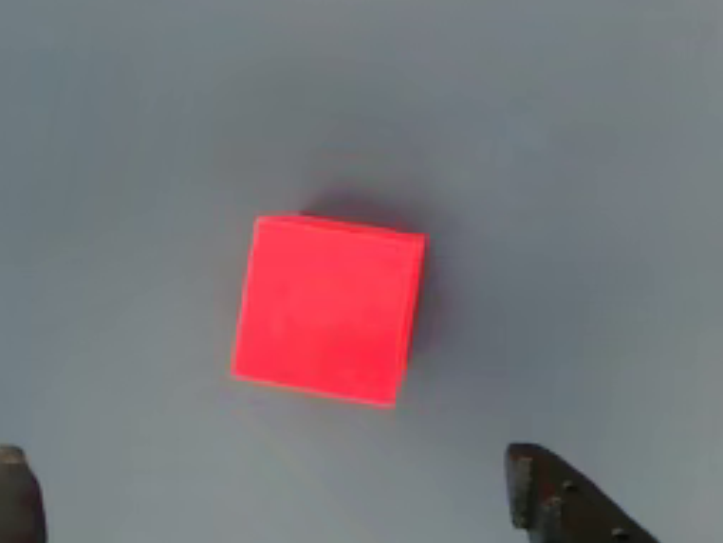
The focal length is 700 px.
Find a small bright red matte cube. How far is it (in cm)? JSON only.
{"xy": [328, 285], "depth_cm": 15.0}
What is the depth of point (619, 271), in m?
0.18
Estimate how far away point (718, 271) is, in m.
0.18
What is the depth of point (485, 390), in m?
0.19
